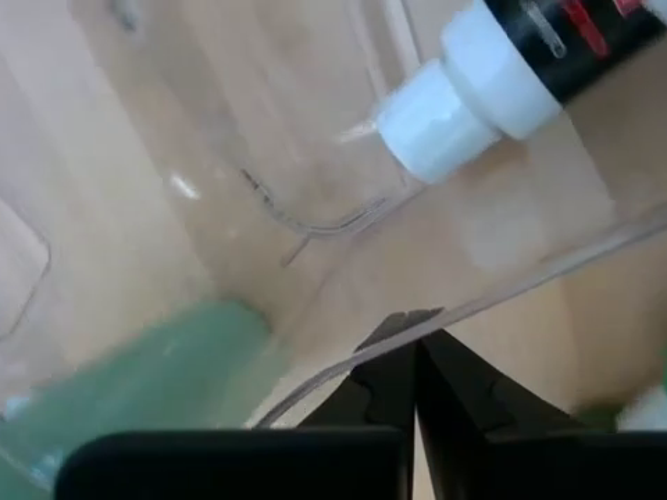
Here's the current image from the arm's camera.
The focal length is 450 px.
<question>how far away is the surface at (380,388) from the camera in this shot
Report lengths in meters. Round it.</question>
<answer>0.07 meters</answer>
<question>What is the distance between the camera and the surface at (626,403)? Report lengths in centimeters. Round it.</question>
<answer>15 centimeters</answer>
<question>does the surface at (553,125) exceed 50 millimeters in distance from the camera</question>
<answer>yes</answer>
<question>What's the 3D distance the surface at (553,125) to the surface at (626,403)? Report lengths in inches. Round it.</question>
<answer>4 inches</answer>
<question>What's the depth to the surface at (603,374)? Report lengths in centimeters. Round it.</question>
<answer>15 centimeters</answer>
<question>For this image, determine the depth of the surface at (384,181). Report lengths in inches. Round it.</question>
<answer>6 inches</answer>
